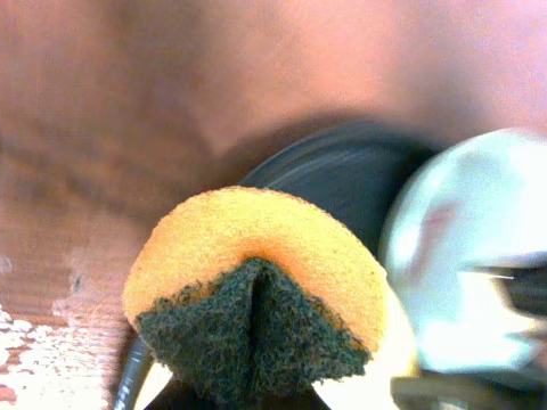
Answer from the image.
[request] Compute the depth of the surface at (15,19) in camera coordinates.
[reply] ~14.5 cm.
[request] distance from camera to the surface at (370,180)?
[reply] ~25.2 cm.
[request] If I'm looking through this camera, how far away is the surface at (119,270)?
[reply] ~16.8 cm.
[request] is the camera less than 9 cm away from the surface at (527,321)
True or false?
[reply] False.
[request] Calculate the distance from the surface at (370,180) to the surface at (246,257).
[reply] ~19.5 cm.
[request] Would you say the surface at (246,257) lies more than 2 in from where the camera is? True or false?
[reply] True.
